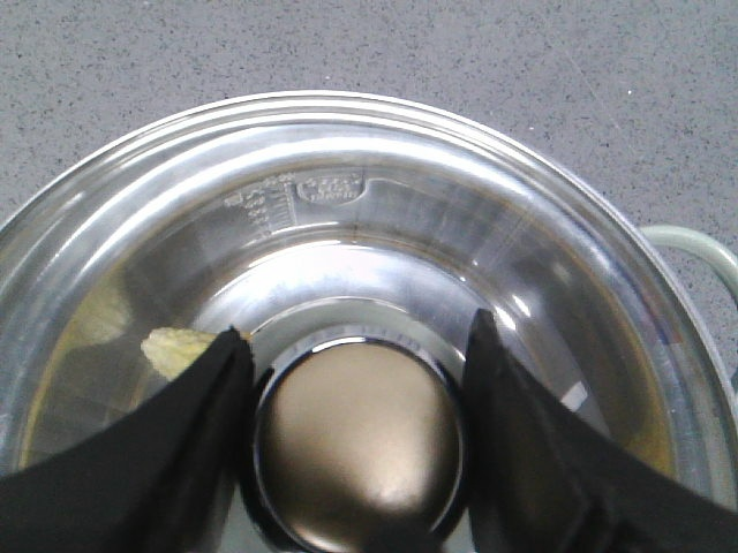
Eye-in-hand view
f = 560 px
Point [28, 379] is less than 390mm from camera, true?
yes
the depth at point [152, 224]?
196mm
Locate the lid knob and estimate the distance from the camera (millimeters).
[360, 442], 100mm
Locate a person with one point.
can't see any person
